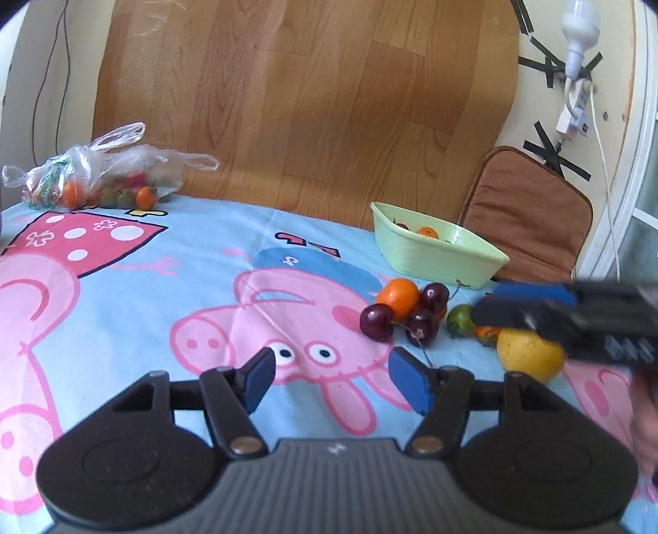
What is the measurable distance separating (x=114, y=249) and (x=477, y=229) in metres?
0.584

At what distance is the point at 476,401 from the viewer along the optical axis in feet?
0.289

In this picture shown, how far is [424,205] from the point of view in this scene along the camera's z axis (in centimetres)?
54.3

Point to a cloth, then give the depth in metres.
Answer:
(123, 255), 0.237 metres

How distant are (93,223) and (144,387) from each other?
1.037 feet

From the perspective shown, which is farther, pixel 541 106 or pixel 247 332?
pixel 541 106

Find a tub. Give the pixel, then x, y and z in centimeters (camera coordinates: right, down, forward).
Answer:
[436,255], at (11.3, -3.1, 33.4)

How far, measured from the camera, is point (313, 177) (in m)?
0.505

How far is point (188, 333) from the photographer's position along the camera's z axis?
18.3 centimetres

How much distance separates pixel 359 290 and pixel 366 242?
5.84 inches

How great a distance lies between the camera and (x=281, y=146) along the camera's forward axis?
18.56 inches

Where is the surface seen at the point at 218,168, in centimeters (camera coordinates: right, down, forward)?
(-20.3, -19.8, 47.6)

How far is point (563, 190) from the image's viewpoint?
0.512 meters

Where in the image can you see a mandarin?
(397, 298)

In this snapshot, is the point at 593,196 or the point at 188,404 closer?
the point at 188,404

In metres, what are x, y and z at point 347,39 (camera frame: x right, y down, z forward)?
(0.017, -0.388, 0.374)

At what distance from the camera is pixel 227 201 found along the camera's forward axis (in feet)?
1.476

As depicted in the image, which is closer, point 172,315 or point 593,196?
point 172,315

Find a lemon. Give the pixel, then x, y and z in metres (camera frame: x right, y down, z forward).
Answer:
[527,353], at (0.149, 0.056, 0.203)

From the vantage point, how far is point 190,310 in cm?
20.2

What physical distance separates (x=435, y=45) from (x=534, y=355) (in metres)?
0.485
